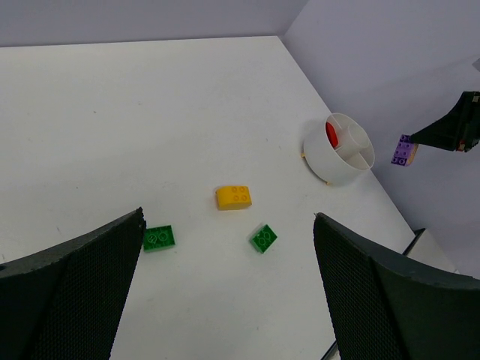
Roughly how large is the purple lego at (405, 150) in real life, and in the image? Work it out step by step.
Actual size ~ 5.4 cm
Opposite edges: (400, 165), (410, 139)
Apparent size = sqrt((410 - 400)**2 + (165 - 139)**2) = 28 px
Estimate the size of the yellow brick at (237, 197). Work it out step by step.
Actual size ~ 5.9 cm
Opposite edges: (217, 199), (250, 196)
Apparent size = sqrt((250 - 217)**2 + (199 - 196)**2) = 33 px
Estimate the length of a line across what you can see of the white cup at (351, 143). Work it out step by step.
Actual size ~ 5.7 cm
Opposite edges: (343, 130), (357, 152)
Apparent size = sqrt((357 - 343)**2 + (152 - 130)**2) = 26 px
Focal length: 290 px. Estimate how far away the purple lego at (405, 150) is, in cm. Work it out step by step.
Depth = focal length * actual size / apparent size = 290 * 5.4 / 28 = 55.9 cm
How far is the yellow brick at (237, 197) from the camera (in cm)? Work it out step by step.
Depth = focal length * actual size / apparent size = 290 * 5.9 / 33 = 51.8 cm
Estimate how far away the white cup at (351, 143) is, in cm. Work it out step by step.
Depth = focal length * actual size / apparent size = 290 * 5.7 / 26 = 63.6 cm
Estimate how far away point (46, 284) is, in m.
0.075
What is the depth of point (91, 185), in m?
0.434
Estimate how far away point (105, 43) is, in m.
0.561
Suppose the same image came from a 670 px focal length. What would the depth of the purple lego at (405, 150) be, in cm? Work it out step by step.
Depth = focal length * actual size / apparent size = 670 * 5.4 / 28 = 129.2 cm
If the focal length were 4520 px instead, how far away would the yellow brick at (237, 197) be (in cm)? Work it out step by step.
Depth = focal length * actual size / apparent size = 4520 * 5.9 / 33 = 808.1 cm
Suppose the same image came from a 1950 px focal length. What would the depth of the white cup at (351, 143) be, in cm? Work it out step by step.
Depth = focal length * actual size / apparent size = 1950 * 5.7 / 26 = 427.5 cm
